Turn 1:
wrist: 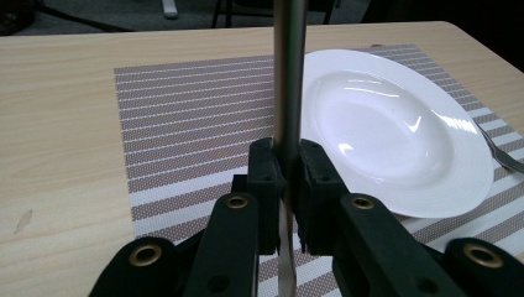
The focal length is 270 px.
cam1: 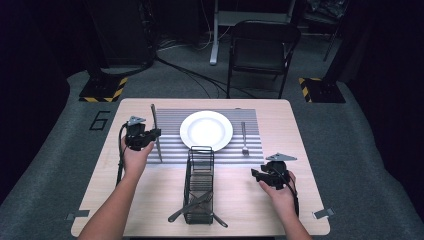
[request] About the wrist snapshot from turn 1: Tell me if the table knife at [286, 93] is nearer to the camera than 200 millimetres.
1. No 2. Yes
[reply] 2.
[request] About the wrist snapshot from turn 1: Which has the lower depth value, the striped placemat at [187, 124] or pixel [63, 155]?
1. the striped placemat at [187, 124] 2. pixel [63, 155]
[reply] 2.
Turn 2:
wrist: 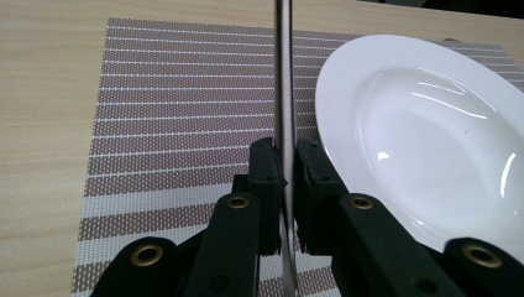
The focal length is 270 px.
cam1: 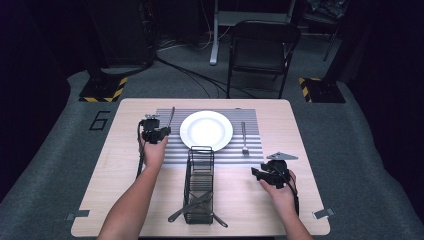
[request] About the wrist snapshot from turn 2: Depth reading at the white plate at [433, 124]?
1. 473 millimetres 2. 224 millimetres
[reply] 2.
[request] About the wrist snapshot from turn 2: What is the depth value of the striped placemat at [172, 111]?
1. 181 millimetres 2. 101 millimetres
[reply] 1.
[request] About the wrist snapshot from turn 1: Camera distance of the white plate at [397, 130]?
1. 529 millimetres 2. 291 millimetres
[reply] 2.
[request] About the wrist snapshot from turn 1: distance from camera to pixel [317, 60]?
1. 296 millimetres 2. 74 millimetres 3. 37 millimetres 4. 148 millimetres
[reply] 1.
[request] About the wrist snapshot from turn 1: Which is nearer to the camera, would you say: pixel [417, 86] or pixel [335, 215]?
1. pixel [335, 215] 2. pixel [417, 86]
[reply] 1.
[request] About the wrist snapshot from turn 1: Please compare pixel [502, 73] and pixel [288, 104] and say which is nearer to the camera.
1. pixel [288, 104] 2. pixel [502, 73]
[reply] 1.
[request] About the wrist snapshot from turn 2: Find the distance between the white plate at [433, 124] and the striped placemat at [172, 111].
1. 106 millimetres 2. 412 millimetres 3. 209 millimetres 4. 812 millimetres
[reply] 3.
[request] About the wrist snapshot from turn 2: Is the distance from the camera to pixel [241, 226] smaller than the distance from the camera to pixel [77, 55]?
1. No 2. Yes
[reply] 2.
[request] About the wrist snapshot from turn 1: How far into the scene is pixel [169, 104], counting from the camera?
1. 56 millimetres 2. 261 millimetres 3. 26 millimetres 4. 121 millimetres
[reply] 2.
